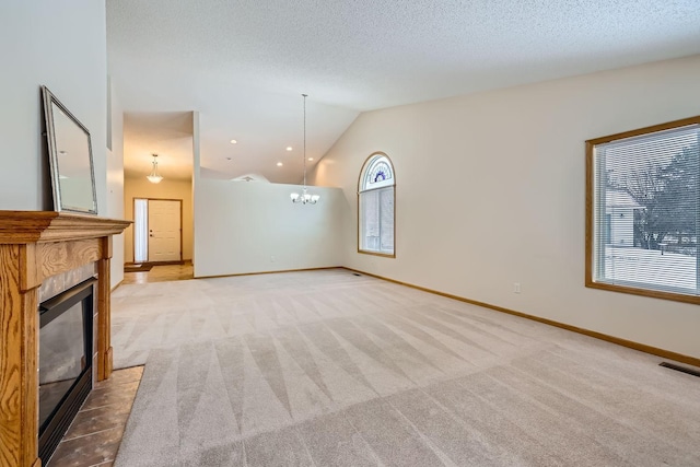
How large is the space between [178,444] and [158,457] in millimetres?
115

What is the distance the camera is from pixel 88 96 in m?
2.66

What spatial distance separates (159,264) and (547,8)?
36.6 ft

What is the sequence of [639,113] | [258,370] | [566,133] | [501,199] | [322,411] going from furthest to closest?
[501,199], [566,133], [639,113], [258,370], [322,411]

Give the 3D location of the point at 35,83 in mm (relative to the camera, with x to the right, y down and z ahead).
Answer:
(-1792, -854, 1752)

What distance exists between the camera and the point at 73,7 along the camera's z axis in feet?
7.40

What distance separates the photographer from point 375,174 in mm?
7523

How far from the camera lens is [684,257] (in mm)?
2902

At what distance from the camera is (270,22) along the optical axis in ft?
10.9

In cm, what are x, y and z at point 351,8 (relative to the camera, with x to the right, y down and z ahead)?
(2, -216, 295)

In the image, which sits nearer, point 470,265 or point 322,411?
point 322,411

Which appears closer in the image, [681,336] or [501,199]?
[681,336]

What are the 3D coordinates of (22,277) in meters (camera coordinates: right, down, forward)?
(-1.30, 0.17, 1.22)

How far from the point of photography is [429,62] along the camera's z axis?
3.87 metres

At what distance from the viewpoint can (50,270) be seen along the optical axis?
151 cm

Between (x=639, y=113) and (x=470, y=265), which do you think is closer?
(x=639, y=113)

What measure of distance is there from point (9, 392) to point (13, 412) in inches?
3.6

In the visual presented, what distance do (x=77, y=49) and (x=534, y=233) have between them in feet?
16.5

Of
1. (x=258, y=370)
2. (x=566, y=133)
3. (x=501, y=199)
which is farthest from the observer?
(x=501, y=199)

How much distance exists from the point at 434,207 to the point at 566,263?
2.27 m

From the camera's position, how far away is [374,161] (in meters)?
7.49

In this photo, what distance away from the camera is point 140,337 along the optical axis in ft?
10.9

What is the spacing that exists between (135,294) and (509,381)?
5768 mm
